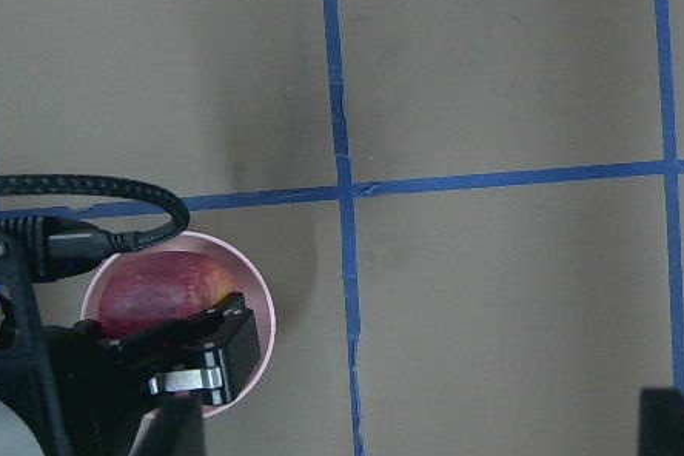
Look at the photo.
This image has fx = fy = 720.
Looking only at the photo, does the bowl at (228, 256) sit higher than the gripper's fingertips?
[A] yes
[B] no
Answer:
A
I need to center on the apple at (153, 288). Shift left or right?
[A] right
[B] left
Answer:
B
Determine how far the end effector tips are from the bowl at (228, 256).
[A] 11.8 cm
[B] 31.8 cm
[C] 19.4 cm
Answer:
B
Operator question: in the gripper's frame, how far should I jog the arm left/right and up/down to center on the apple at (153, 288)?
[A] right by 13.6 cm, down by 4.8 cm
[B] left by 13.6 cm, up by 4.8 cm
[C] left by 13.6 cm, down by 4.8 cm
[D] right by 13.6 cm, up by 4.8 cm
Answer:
C
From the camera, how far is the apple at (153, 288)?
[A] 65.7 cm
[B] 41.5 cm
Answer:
B
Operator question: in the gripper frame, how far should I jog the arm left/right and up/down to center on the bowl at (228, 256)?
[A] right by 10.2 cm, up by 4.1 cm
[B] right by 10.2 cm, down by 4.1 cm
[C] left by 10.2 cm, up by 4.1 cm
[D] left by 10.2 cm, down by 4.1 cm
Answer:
D
